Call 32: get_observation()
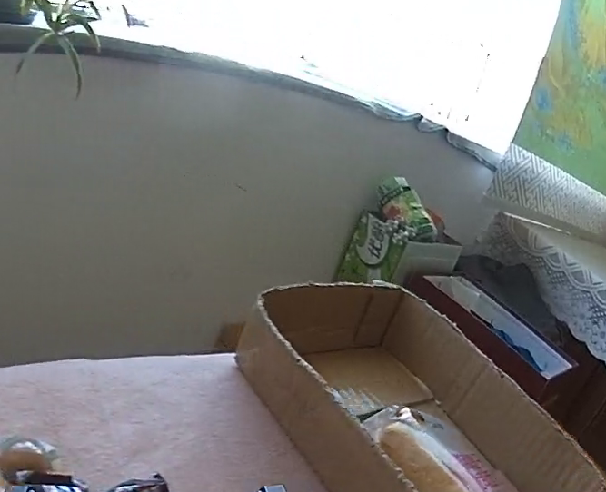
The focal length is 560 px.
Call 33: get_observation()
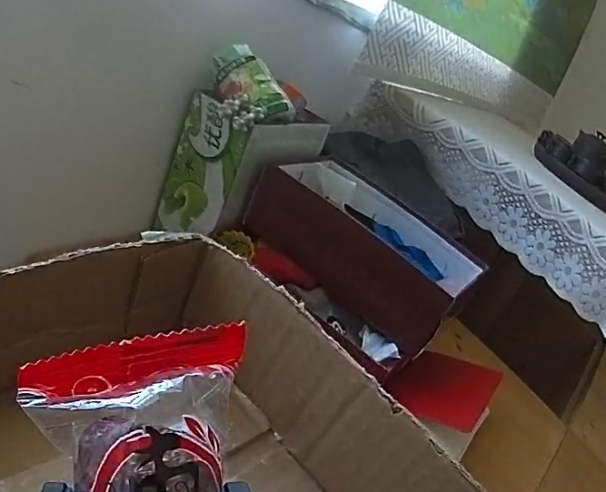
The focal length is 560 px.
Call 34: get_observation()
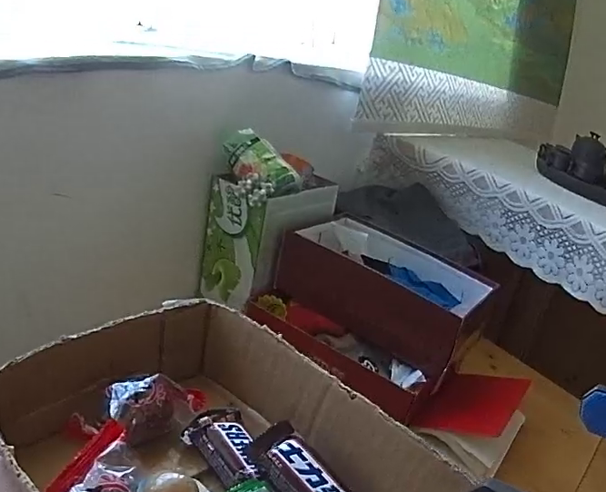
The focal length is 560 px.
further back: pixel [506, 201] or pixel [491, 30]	Pixel [491, 30]
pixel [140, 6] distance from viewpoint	149.9 cm
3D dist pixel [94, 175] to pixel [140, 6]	101.2 cm
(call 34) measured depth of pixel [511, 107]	167.0 cm
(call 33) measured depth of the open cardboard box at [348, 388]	23.4 cm
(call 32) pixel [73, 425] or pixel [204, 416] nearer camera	Pixel [73, 425]
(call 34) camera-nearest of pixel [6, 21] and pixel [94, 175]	Pixel [94, 175]
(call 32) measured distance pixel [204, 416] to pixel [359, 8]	172.0 cm
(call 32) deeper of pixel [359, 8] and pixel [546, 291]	Pixel [359, 8]
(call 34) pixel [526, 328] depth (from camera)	137.3 cm
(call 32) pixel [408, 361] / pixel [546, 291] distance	87.5 cm
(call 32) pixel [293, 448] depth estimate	34.8 cm
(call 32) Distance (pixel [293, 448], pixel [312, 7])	160.1 cm
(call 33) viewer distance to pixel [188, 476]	10.0 cm
